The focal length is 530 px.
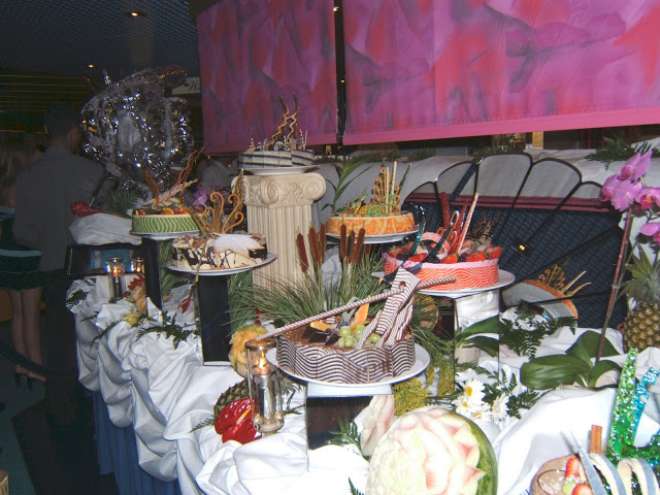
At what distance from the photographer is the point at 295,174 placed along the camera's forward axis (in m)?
1.82

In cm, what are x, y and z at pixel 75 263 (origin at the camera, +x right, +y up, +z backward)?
(-116, -7, -243)

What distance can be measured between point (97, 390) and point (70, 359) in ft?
1.90

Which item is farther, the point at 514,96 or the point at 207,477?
the point at 514,96

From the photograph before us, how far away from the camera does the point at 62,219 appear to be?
3.03 meters

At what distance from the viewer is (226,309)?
1483mm

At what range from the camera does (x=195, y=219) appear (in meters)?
1.49

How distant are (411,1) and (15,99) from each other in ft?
28.6

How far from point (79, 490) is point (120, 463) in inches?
17.4

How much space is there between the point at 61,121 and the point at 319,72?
149 cm

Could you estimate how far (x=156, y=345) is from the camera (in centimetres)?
164

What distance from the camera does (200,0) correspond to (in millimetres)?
3789

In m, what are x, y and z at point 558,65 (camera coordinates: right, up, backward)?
(0.73, 0.59, -1.72)

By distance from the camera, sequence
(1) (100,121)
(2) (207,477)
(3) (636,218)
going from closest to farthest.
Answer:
(2) (207,477)
(3) (636,218)
(1) (100,121)

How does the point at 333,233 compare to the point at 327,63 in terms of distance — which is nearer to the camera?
the point at 333,233

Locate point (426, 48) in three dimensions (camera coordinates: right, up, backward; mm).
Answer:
(399, 822, -2211)

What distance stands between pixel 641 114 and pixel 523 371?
926 mm

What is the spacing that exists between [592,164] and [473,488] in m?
1.34

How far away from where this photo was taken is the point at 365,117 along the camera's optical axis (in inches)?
103

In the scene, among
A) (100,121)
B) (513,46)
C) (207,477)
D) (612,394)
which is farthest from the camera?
(100,121)

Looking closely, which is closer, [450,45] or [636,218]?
[636,218]

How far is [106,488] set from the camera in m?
2.28

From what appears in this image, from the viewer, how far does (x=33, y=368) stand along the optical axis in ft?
9.67
